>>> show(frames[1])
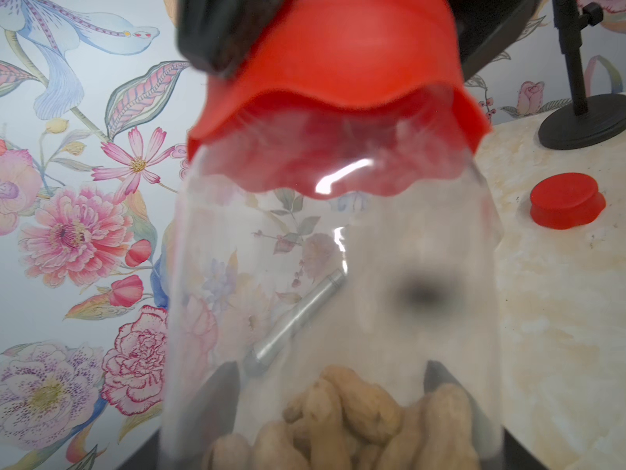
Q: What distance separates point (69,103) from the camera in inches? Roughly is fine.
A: The estimated depth of point (69,103) from the camera is 14 in.
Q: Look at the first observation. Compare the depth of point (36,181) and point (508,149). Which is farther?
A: Of the pair point (36,181) and point (508,149), the one farther out is point (508,149).
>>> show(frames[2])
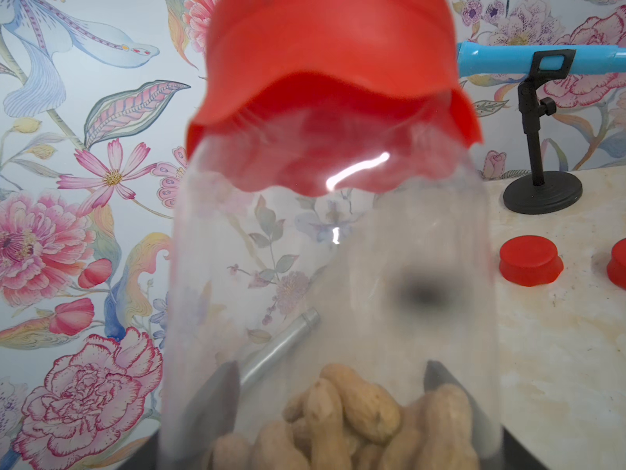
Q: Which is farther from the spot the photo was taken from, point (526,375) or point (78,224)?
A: Comparing point (526,375) with point (78,224), the object at greater depth is point (78,224).
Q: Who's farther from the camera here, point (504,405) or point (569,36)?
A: When point (504,405) and point (569,36) are compared by camera distance, the farther is point (569,36).
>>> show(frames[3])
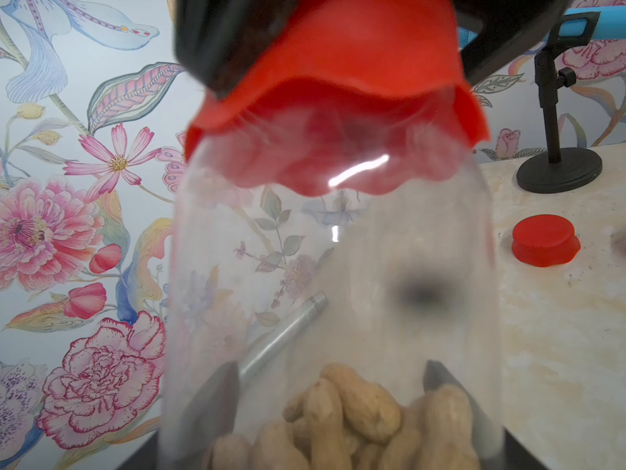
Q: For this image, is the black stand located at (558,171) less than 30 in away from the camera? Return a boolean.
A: true
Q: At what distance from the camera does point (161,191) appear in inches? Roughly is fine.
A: Point (161,191) has a depth from the camera of 16 in.
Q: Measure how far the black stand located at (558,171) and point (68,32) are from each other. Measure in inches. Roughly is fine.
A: The black stand located at (558,171) and point (68,32) are 29 in apart.
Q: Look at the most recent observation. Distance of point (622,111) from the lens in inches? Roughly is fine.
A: From where the picture was taken, point (622,111) is about 17 in away.
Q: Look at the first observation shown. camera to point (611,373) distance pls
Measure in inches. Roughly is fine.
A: Point (611,373) sits 8 in from the camera.
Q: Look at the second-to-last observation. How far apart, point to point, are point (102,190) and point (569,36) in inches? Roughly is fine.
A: Between point (102,190) and point (569,36), the distance is 31 in.
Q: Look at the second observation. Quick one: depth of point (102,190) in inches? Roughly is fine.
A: The estimated depth of point (102,190) from the camera is 15 in.
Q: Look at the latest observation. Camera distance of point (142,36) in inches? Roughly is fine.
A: The distance from the camera to point (142,36) is 15 in.
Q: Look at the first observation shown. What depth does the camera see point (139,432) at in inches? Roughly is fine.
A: The range from the camera to point (139,432) is 17 in.
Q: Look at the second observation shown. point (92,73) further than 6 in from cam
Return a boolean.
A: true
